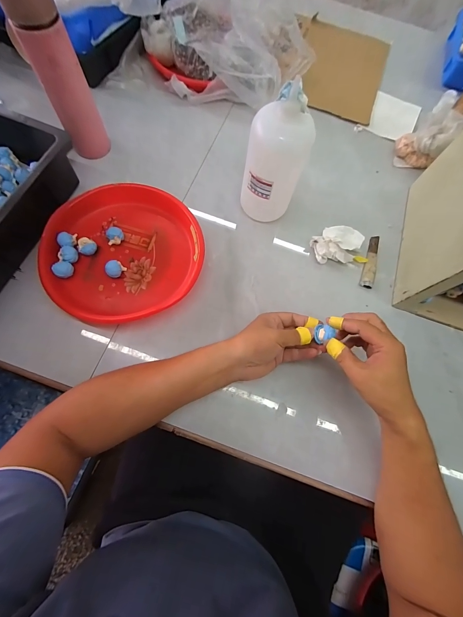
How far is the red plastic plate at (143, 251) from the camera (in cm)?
45.0
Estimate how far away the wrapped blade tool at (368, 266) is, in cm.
50.2
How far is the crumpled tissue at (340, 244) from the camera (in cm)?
48.9
